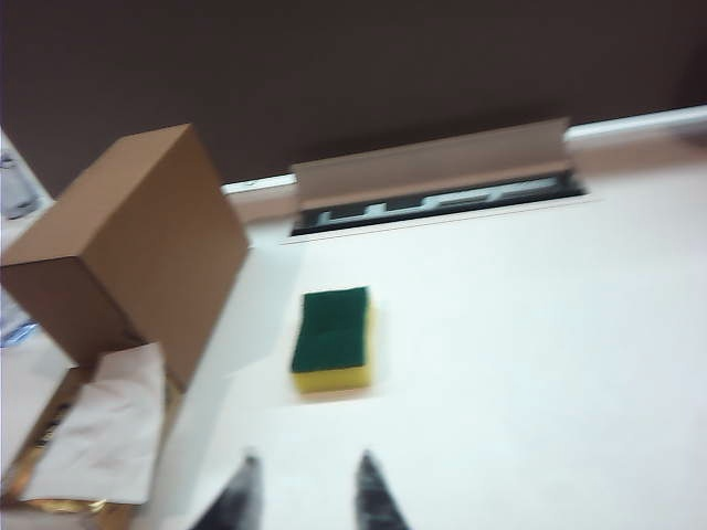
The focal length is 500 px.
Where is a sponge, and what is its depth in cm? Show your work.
Position in the image: (333, 352)
Opposite edges: (297, 340), (369, 340)
Size in pixels = 369 - 297 = 72 px
True size ~ 6.9 cm
Depth = focal length * true size / size in pixels = 500 * 6.9 / 72 = 47.9 cm
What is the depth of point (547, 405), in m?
0.391
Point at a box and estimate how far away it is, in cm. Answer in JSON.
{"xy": [128, 264], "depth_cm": 42.9}
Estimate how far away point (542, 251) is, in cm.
53.3
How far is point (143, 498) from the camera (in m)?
0.367
